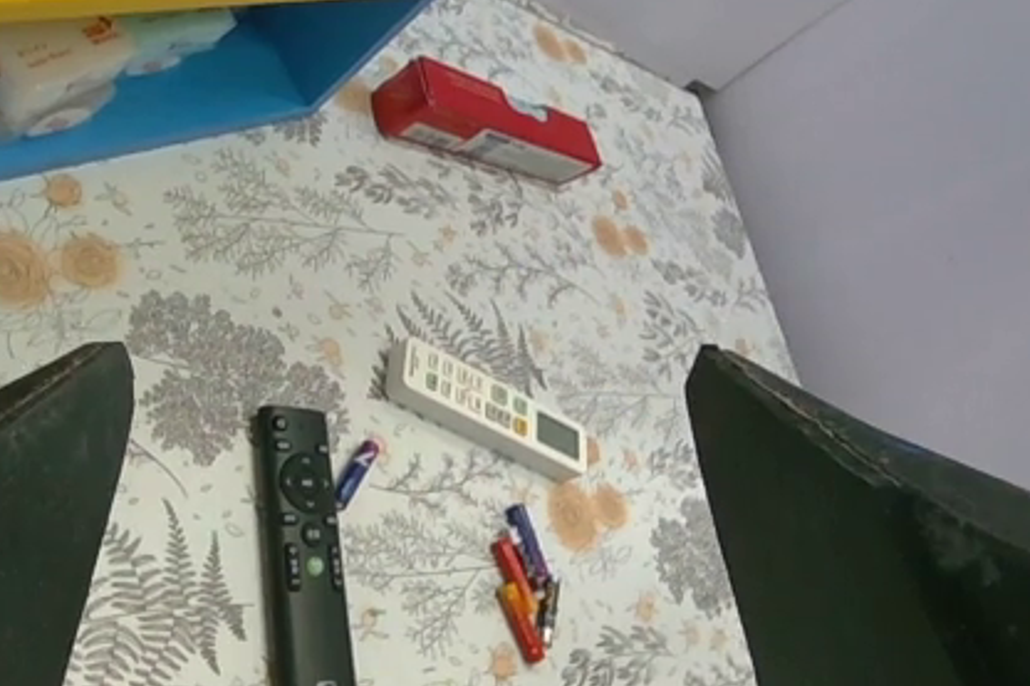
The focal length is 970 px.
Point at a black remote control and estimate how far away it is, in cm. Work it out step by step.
Location: (308, 617)
Opposite edges: (266, 573), (342, 567)
Size in the image = √((342 - 266)² + (573 - 567)²) = 76 px
Physical size ≈ 3.7 cm
Depth = focal length · physical size / size in the image = 970 · 3.7 / 76 = 47.2 cm
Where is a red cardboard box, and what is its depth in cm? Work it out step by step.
Location: (434, 105)
Opposite edges: (478, 159), (498, 87)
Size in the image = √((498 - 478)² + (159 - 87)²) = 75 px
Physical size ≈ 5.3 cm
Depth = focal length · physical size / size in the image = 970 · 5.3 / 75 = 68.5 cm
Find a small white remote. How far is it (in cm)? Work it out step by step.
Location: (429, 382)
Opposite edges: (474, 439), (502, 384)
Size in the image = √((502 - 474)² + (439 - 384)²) = 62 px
Physical size ≈ 3.8 cm
Depth = focal length · physical size / size in the image = 970 · 3.8 / 62 = 59.5 cm
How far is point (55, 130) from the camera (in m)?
0.468
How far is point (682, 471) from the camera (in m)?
0.711
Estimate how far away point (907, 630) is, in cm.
8.5
